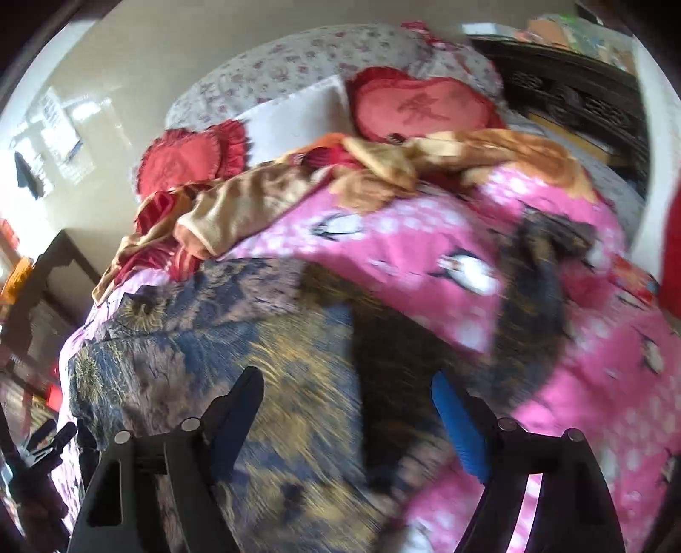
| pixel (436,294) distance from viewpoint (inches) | 7.4 |
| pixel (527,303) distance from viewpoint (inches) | 6.3 |
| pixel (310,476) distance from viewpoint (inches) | 5.0 |
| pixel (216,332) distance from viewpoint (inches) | 7.2 |
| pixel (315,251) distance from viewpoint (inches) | 9.0 |
